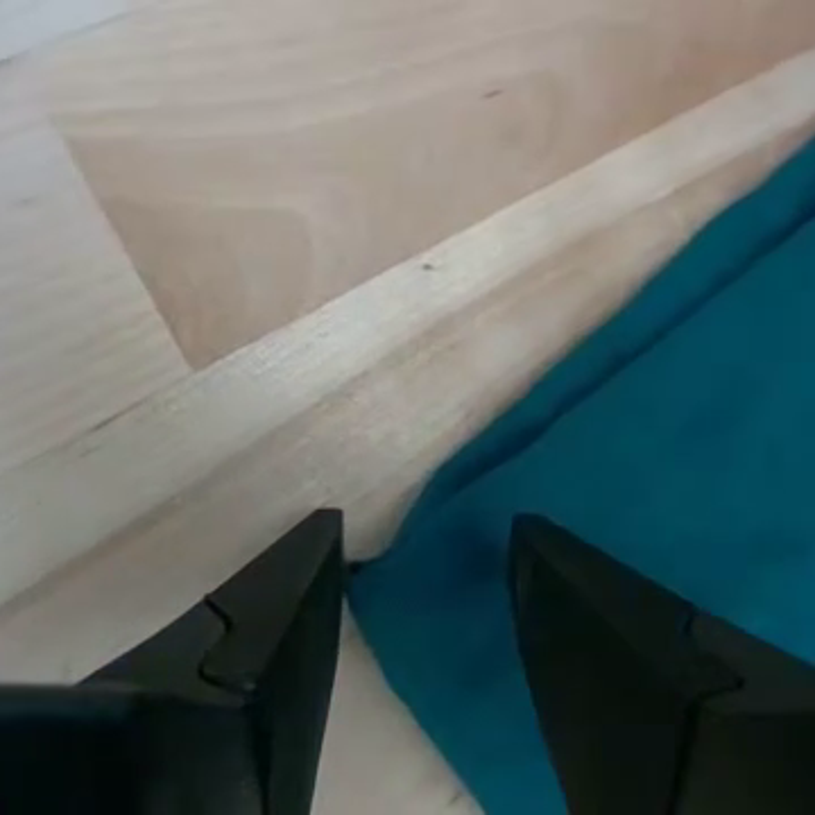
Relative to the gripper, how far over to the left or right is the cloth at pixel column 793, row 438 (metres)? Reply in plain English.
The TCP must translate sideways to align with the cloth, by 0.071 m right.
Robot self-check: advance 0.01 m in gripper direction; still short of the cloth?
Yes.
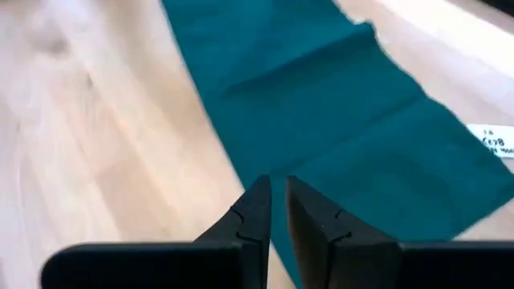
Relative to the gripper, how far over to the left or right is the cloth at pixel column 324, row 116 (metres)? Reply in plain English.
The TCP must translate sideways to align with the cloth, by 0.061 m right.
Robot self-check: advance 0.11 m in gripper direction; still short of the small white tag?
Yes.
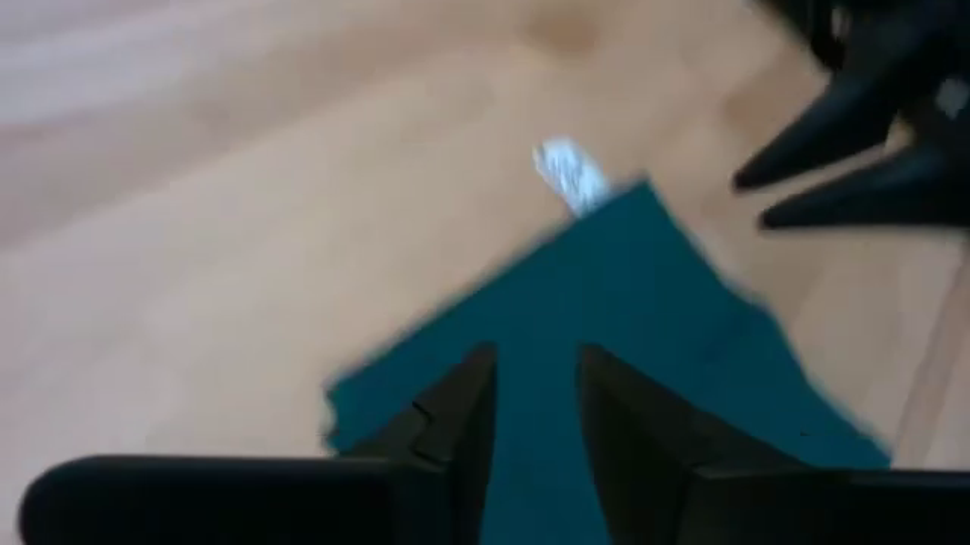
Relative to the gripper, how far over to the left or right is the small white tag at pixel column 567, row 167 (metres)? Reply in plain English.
The TCP must translate sideways to align with the small white tag at pixel column 567, row 167, by 0.039 m right.
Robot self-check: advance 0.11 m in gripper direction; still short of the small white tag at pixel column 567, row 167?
Yes.
